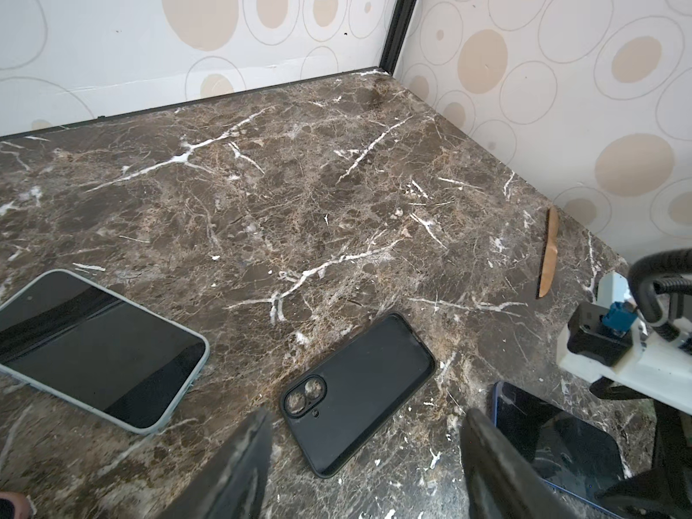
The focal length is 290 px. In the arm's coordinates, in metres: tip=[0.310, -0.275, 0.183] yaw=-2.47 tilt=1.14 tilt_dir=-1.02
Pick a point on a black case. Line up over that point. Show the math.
Black case: at (358, 390)
Spot straight below the gripper: (305, 471)
Offset right in the image ≈ 0.041 m
Offset up in the image ≈ 0.058 m
Image right, in the arm's axes = (cos(yaw), sin(yaw)) = (cos(-2.47), sin(-2.47)) = (-0.783, -0.622)
Image up, in the arm's axes = (-sin(yaw), cos(yaw)) = (0.622, -0.783)
Move = offset right × image right + offset up × image up = 0.041 × (-0.783, -0.622) + 0.058 × (0.622, -0.783) = (0.004, -0.071) m
Goal = tip + move = (0.310, -0.275) + (0.004, -0.071) = (0.314, -0.346) m
Length of the move = √(0.004² + (-0.071)²) = 0.071 m
Lined up before moving (within 0.02 m)? 0.071 ≥ 0.02, so no
